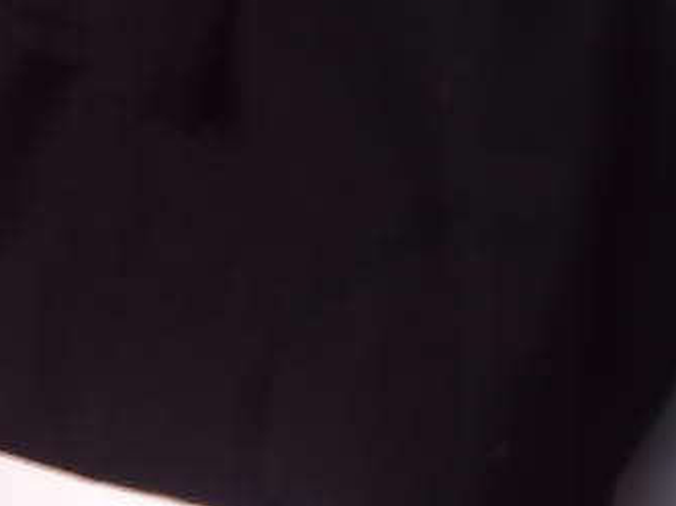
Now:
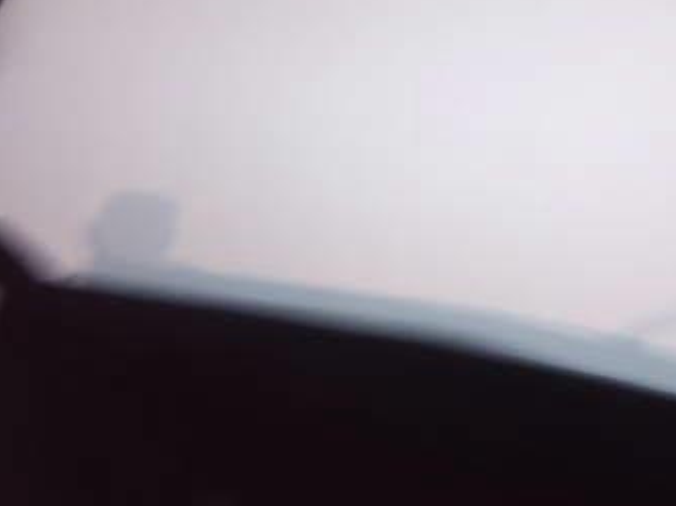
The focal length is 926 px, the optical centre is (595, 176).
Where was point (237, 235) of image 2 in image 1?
out of view
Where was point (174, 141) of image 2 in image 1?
out of view
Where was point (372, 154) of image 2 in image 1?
out of view
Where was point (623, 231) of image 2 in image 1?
out of view
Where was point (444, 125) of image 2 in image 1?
out of view
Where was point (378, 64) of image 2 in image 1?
out of view
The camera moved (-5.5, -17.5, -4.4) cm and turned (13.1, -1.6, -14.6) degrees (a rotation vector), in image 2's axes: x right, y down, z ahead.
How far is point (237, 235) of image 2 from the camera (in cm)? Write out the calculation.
Same point in image 1: out of view, so can't triangulate
Estimated depth ≈ 41.6 cm
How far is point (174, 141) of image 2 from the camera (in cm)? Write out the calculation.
Same point in image 1: out of view, so can't triangulate
Estimated depth ≈ 48.1 cm
